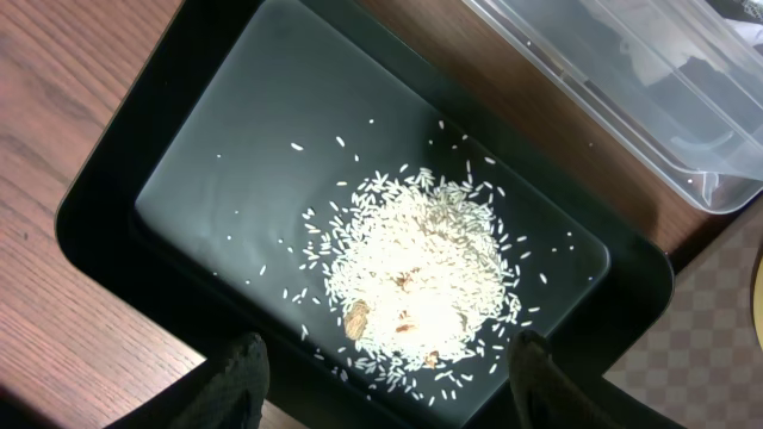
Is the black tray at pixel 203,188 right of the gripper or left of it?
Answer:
left
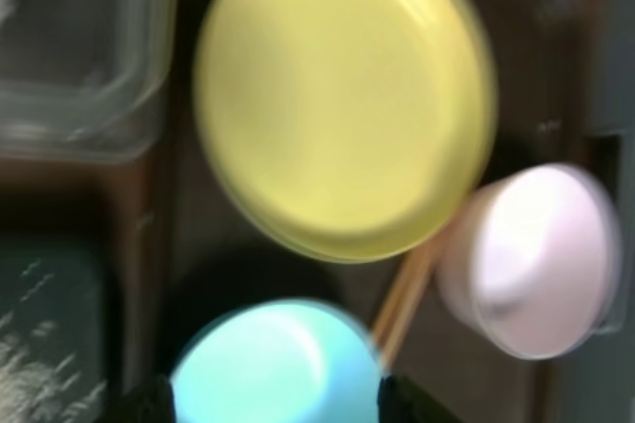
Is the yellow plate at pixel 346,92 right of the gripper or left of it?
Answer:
right
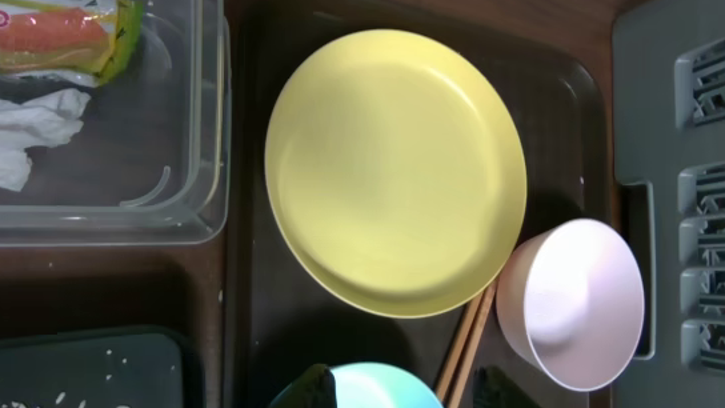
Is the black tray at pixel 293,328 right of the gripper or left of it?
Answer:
left
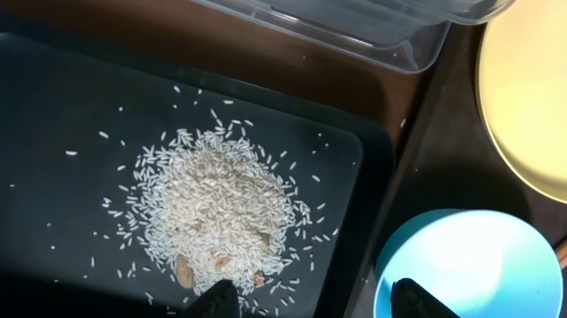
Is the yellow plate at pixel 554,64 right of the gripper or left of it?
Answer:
right
